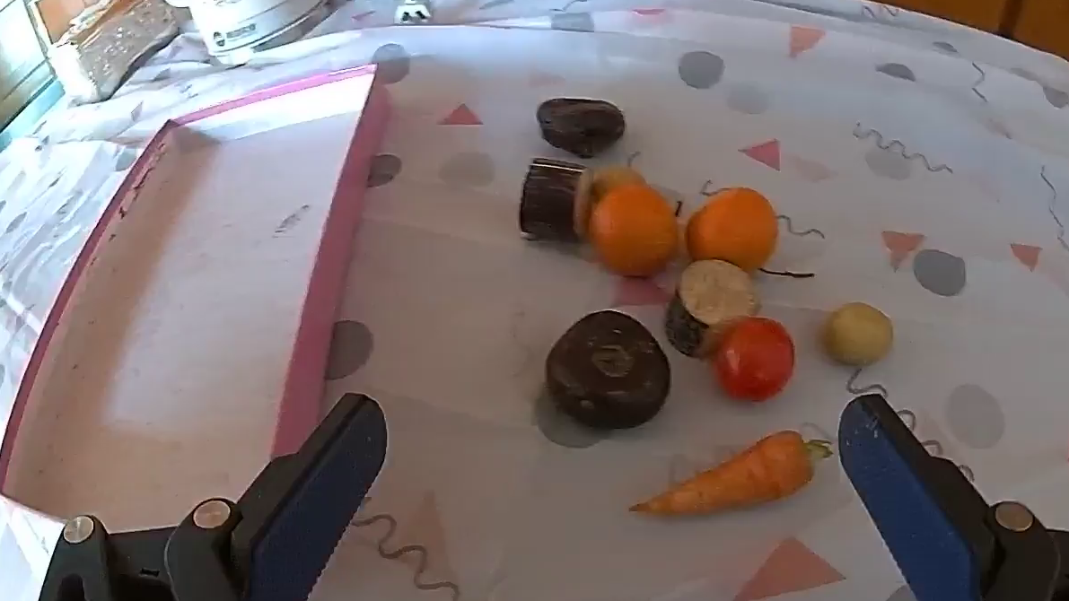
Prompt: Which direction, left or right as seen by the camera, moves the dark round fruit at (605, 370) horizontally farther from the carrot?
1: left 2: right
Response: 1: left

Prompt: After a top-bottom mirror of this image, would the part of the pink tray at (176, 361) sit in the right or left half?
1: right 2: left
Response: 2: left

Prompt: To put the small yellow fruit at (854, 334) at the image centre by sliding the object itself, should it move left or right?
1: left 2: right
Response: 1: left

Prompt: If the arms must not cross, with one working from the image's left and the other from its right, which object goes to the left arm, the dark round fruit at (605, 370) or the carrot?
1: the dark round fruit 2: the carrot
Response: 1: the dark round fruit

